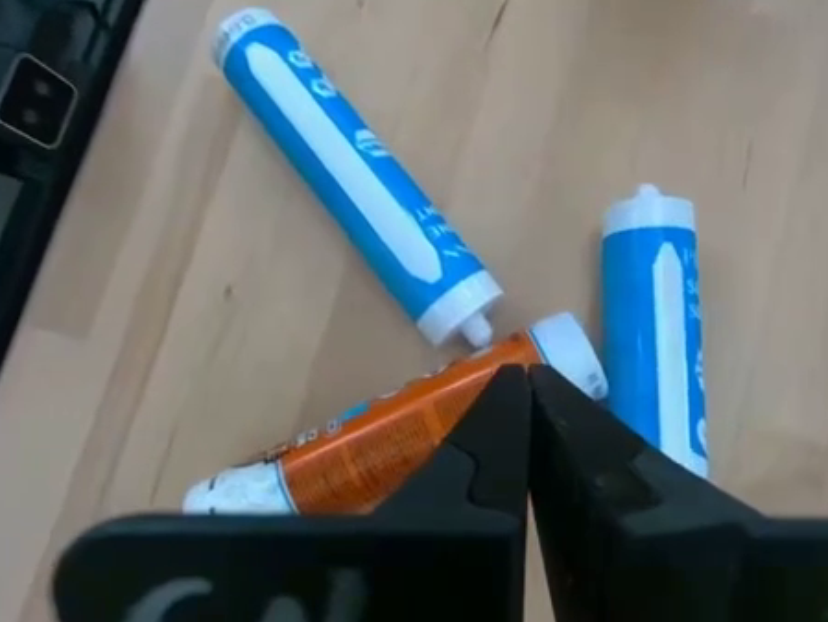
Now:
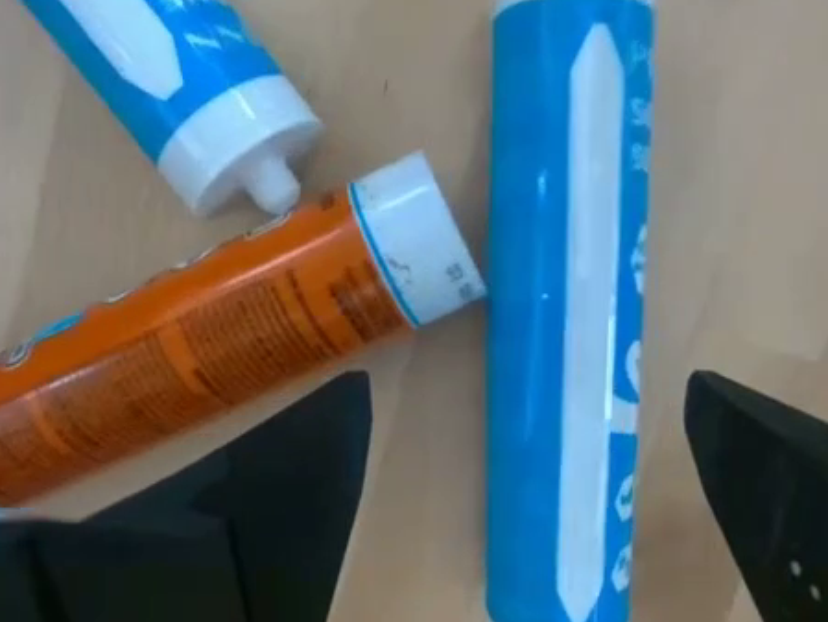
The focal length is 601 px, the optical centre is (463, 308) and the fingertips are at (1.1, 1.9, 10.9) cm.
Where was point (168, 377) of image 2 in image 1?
[426, 437]
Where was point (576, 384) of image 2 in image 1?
[667, 443]
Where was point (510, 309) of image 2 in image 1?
[623, 401]
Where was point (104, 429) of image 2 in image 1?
[384, 471]
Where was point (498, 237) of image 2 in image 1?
[612, 359]
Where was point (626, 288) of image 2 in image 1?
[693, 386]
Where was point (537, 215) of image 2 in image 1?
[637, 345]
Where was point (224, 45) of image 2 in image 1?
[460, 255]
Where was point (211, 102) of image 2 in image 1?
[454, 286]
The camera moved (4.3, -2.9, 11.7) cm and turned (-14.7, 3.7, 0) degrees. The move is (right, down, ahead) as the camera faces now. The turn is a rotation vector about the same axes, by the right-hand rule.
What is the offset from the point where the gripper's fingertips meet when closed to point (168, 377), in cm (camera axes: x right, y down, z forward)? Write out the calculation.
Same point in image 1: (426, 437)
Lens distortion: small
Corrected for the turn = (426, 437) rotated by (14.7, -3.7, 0) degrees = (388, 281)
Parallax in x = 388 - 168 = 220 px
Pixels from centre = 388 - 463 = -75 px
Depth = (focal length · move right - pixels from centre · move ahead) / parallax = (601 · 4.3 - (-75) · 11.7) / 220 = (2584.3 - (-877.5)) / 220 = 3461.8 / 220 = 15.7 cm
Right of the camera = (x - centre x) · depth / focal length = (168 - 463) · 15.7 / 601 = -7.7 cm
Down from the camera = (y - centre y) · depth / focal length = (377 - 308) · 15.7 / 601 = 1.8 cm
From the fingertips = (right, down, depth) - fingertips = (-7.7, 1.8, 15.7) - (1.1, 1.9, 10.9) = (-8.8, -0.1, 4.8) cm
If I closed now, would that point be between the fingertips? no
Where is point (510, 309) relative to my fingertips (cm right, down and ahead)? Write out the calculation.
Same point in image 1: (623, 401)
Lens distortion: small
Corrected for the turn = (623, 401) rotated by (14.7, -3.7, 0) degrees = (581, 246)
Parallax in x = 581 - 510 = 71 px
Pixels from centre = 581 - 463 = 118 px
Depth = (focal length · move right - pixels from centre · move ahead) / parallax = (601 · 4.3 - 118 · 11.7) / 71 = (2584.3 - 1380.6) / 71 = 1203.7 / 71 = 17.0 cm
Right of the camera = (x - centre x) · depth / focal length = (510 - 463) · 17.0 / 601 = 1.3 cm
Down from the camera = (y - centre y) · depth / focal length = (309 - 308) · 17.0 / 601 = 0.0 cm
From the fingertips = (right, down, depth) - fingertips = (1.3, 0.0, 17.0) - (1.1, 1.9, 10.9) = (0.2, -1.9, 6.1) cm
If I closed now, would that point be between the fingertips? no
